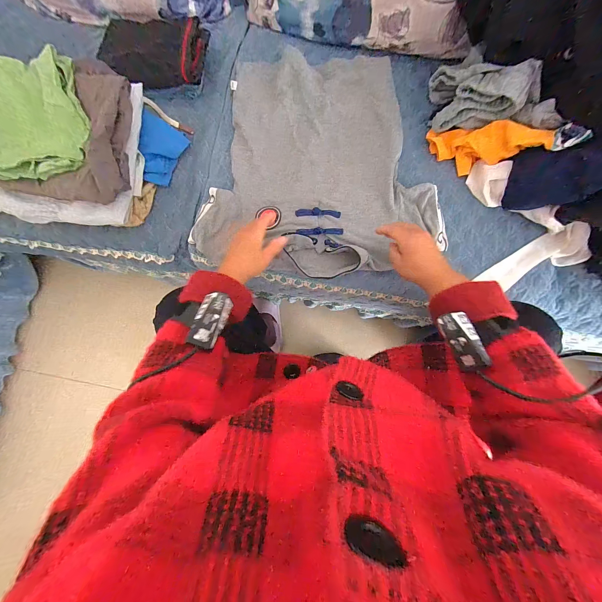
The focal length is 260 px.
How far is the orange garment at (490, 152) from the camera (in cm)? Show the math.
Edge pixels: (430, 153), (555, 135)
Actual size ≈ 23.6 cm
Size in the image = √((555 − 430)² + (153 − 135)²) = 126 px
Depth = focal length × actual size ÷ size in the image = 260 × 23.6 ÷ 126 = 48.7 cm
